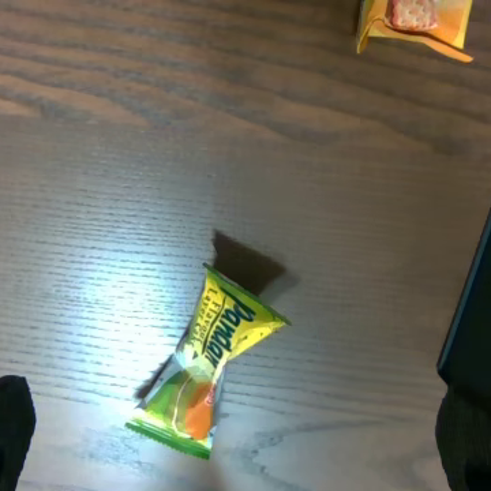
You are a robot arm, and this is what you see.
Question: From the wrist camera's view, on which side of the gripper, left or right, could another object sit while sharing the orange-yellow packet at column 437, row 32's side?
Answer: Right.

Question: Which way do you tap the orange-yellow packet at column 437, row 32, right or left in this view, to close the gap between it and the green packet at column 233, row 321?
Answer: Left.

